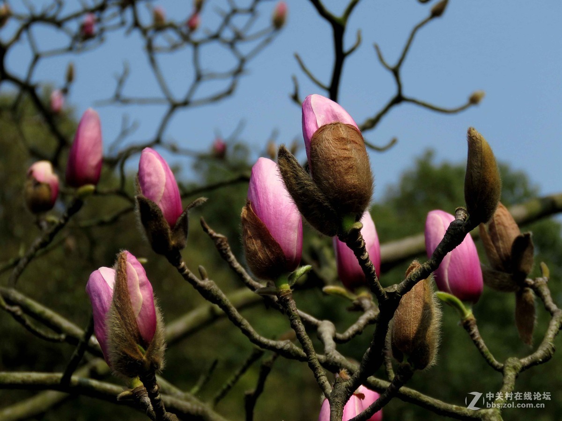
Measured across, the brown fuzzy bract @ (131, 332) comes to 0.026 m.
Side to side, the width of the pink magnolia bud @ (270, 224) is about 0.030 m.
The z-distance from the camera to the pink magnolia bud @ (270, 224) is 0.436 m.
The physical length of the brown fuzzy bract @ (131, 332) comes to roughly 0.054 m.
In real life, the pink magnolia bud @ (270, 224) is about 0.060 m long.
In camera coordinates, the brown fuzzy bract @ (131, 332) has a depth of 0.408 m.
